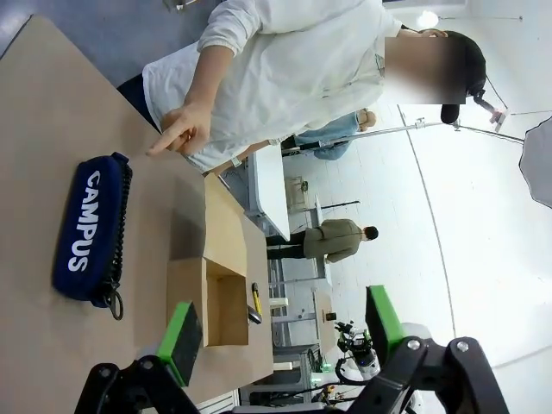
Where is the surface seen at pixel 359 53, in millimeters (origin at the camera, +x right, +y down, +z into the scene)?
(208, -399, 700)

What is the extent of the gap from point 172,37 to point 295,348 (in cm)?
314.1

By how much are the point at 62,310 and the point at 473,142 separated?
5144 millimetres

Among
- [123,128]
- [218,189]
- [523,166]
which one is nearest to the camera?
[123,128]

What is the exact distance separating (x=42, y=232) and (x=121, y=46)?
1943 mm

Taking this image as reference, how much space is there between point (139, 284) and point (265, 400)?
258.2cm

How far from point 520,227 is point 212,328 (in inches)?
182.25

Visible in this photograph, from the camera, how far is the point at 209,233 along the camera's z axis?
643 millimetres

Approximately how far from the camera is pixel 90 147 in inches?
17.37

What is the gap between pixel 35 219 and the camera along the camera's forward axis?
32.0 centimetres

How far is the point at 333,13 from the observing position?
2.117 ft

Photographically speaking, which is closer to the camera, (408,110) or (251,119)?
(251,119)

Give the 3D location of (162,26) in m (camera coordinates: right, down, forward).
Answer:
(-1.004, -1.635, 2.299)

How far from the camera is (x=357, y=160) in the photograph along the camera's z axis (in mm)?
4630

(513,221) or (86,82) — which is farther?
(513,221)

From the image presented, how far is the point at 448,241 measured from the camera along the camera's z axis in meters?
3.918

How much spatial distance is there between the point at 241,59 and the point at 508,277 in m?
4.522

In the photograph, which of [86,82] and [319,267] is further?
[319,267]

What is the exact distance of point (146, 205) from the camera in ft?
1.903

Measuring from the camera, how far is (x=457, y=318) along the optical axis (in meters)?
3.604

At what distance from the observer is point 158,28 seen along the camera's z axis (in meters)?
2.222

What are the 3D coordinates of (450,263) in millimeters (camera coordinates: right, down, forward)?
(2415, 719, 3841)

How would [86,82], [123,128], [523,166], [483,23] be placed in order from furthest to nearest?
[483,23] → [523,166] → [123,128] → [86,82]
